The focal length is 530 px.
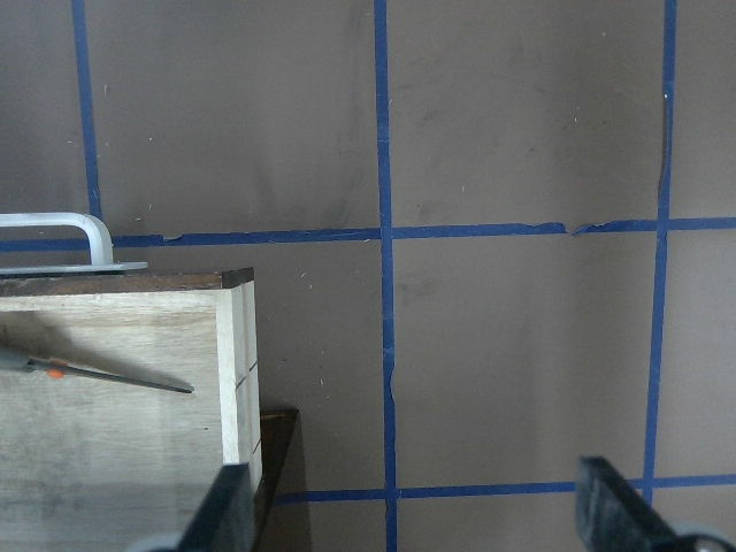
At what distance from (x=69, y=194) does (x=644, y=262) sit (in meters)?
0.48

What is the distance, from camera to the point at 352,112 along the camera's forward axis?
1.419ft

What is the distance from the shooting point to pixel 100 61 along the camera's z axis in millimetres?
423

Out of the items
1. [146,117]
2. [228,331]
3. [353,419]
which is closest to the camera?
[228,331]

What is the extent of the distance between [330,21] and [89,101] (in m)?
0.20

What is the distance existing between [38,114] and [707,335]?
59.3 cm

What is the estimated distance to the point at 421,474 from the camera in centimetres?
47.9

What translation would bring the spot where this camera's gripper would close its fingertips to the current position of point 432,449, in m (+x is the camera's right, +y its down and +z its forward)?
(0.044, 0.094, 0.315)

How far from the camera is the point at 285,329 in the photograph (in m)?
0.46

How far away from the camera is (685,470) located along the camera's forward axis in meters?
0.48

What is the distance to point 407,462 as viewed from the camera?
0.48 metres

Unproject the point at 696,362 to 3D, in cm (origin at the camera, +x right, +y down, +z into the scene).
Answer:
(28.8, 7.4, 46.9)

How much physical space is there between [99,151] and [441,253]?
292mm

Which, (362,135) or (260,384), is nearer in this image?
(362,135)

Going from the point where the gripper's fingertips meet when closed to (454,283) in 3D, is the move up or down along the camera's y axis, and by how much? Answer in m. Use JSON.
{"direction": "up", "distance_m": 0.054}

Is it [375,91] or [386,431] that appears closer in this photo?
[375,91]

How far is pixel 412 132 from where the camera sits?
17.15 inches

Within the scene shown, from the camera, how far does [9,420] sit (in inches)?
13.37

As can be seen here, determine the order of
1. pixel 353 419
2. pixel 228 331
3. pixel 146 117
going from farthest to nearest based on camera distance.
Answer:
1. pixel 353 419
2. pixel 146 117
3. pixel 228 331

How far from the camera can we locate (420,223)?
0.45 m

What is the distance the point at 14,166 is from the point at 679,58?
1.798ft

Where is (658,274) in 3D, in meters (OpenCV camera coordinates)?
(0.248, -0.004, 0.457)

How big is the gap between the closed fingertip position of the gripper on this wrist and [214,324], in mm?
212

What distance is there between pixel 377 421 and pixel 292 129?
260 mm

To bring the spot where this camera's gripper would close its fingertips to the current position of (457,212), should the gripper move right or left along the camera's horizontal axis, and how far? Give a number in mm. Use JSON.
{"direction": "right", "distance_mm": 61}

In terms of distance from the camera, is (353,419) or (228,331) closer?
(228,331)

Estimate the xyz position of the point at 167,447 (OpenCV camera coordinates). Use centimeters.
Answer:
(-13.0, 10.9, 34.3)
